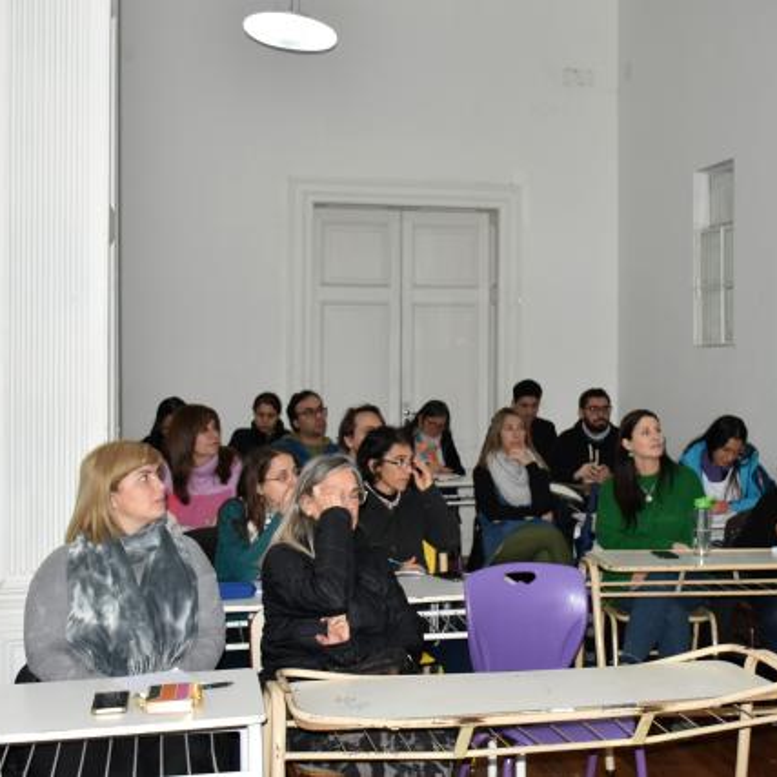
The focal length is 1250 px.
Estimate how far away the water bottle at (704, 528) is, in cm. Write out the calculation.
Edges: (704, 495), (703, 555)
True size ≈ 23.1 cm
Size in the image = √((704 - 703)² + (555 - 495)²) = 60 px
Depth = focal length × true size / size in the image = 1250 × 23.1 / 60 = 481.2 cm
